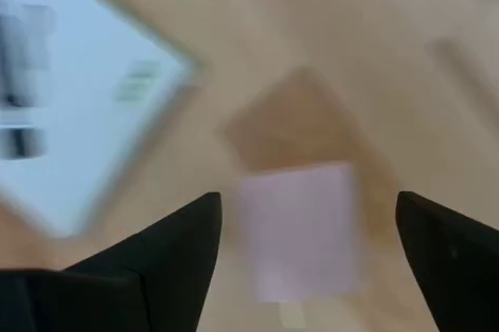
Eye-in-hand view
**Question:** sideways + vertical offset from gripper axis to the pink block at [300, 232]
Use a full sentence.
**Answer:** To center the pink block at [300, 232] on the tool axis, the gripper moves 0.002 m left and 0.026 m down.

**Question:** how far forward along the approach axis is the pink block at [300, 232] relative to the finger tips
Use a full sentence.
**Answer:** Only counting the approach direction, the pink block at [300, 232] is forward of the fingertip plane by 0.026 m.

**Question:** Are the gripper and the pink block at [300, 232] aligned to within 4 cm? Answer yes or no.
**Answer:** yes

